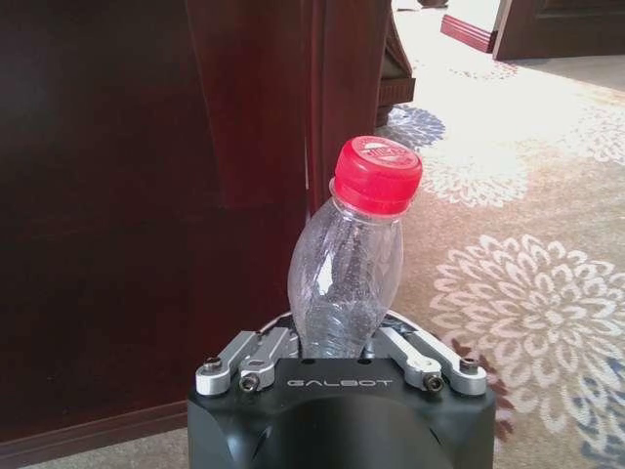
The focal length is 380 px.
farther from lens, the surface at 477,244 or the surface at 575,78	the surface at 575,78
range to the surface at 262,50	67.1 cm
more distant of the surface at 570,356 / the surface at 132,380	the surface at 570,356
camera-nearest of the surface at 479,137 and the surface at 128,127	the surface at 128,127
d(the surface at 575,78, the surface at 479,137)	76.2 cm
